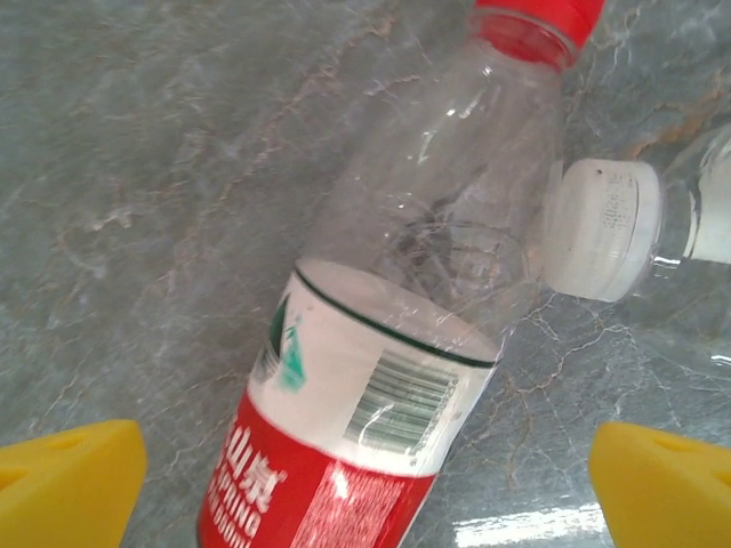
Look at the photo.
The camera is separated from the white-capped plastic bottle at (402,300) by 4 in.
